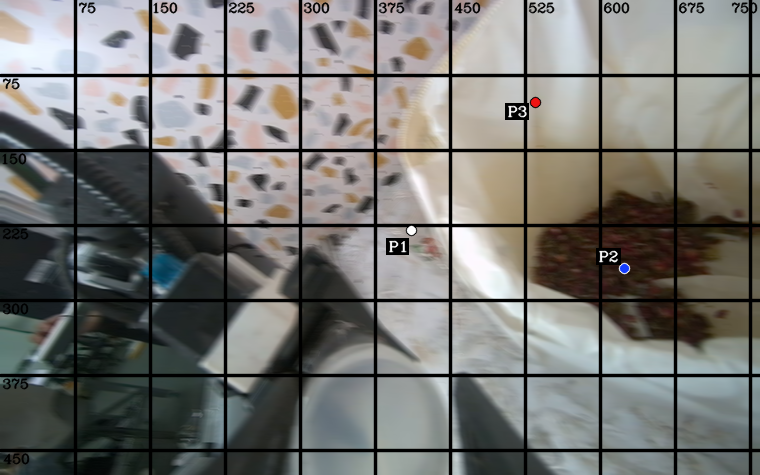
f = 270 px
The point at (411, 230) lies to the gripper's right.
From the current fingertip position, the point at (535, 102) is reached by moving 14.8 centimeters to the right, 8.1 centimeters up and 21.2 centimeters forward.
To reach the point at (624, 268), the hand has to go right.
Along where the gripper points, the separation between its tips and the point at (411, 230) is 28.9 centimeters.
